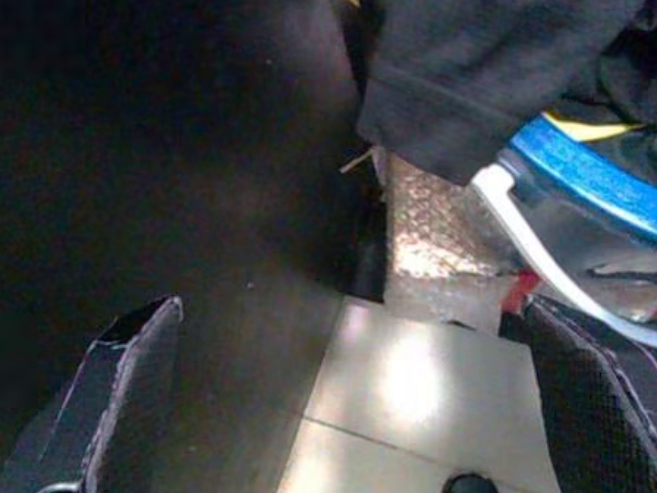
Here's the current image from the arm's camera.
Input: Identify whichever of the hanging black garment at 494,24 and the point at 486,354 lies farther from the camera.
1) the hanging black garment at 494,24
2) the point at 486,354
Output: 2
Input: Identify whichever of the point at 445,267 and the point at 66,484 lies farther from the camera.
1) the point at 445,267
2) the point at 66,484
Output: 1
